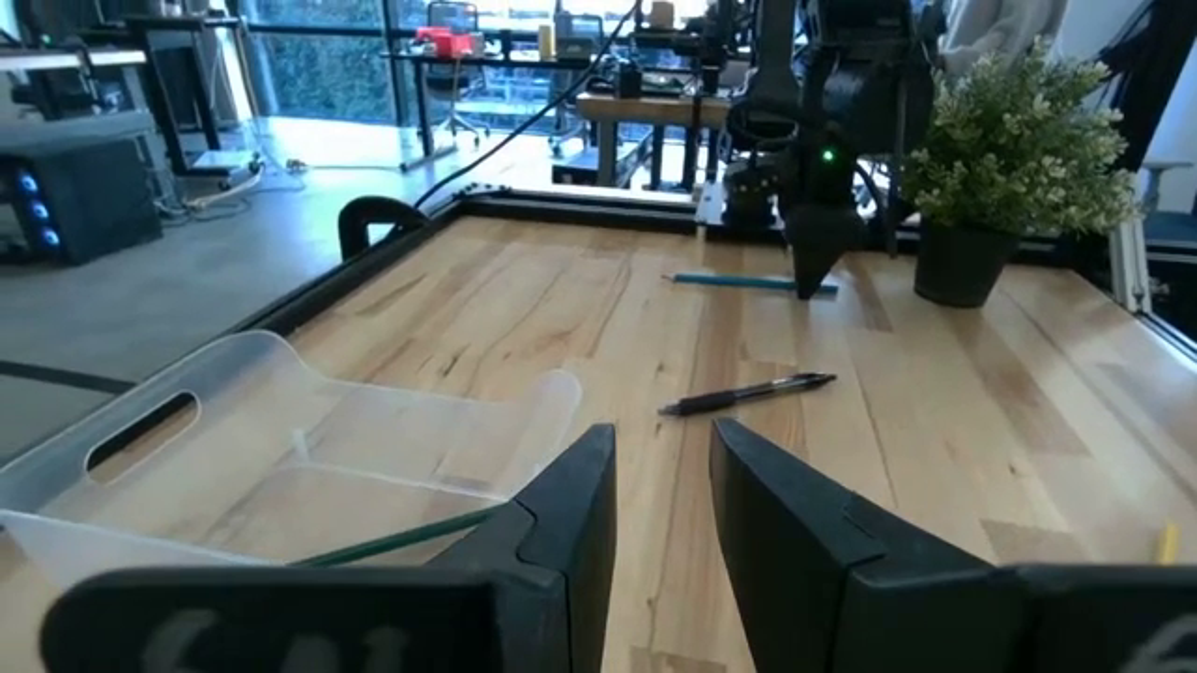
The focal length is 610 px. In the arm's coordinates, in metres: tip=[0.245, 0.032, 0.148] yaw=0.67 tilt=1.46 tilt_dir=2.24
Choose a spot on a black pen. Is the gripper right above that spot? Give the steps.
Black pen: pixel (805, 382)
Going straight down, the gripper lands: below the image
Error right in the image: about 0.141 m
Error up in the image: about 0.292 m
Image right, in the arm's axes = (cos(yaw), sin(yaw)) = (cos(0.67), sin(0.67)) = (0.784, 0.621)
Image up, in the arm's axes = (-sin(yaw), cos(yaw)) = (-0.621, 0.784)
Move = error right * image right + error up * image up = 0.141 * (0.784, 0.621) + 0.292 * (-0.621, 0.784) = (-0.071, 0.316) m
New position = tip + move = (0.245, 0.032) + (-0.071, 0.316) = (0.174, 0.348) m
Length of the move = sqrt((-0.071)^2 + 0.316^2) = 0.324 m
Lined up (within 0.02 m)? 0.324 >= 0.02, so no
